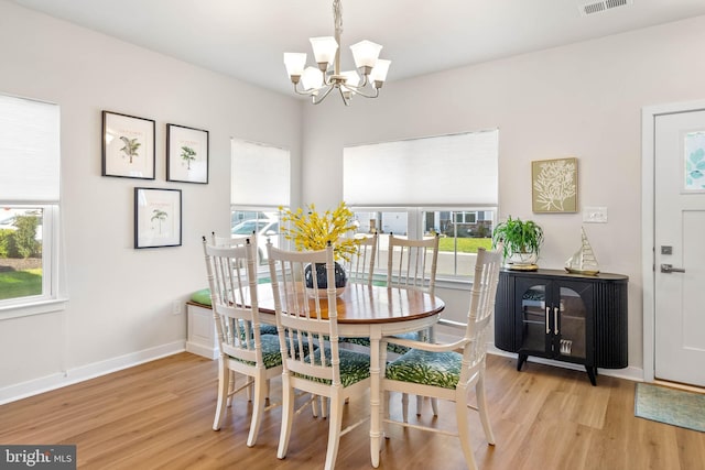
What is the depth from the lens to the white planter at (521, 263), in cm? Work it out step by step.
Opposite edges: (505, 261), (537, 262)
Actual size across the view ~ 27.9 cm
Size in the image = sqrt((537 - 505)**2 + (262 - 261)**2) = 32 px
Focal length ~ 420 px
Distance = focal length * actual size / size in the image = 420 * 27.9 / 32 = 366.2 cm
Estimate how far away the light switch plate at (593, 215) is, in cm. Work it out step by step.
Opposite edges: (582, 214), (607, 214)
Actual size across the view ~ 21.1 cm
Size in the image = 607 - 582 = 25 px
Distance = focal length * actual size / size in the image = 420 * 21.1 / 25 = 354.5 cm
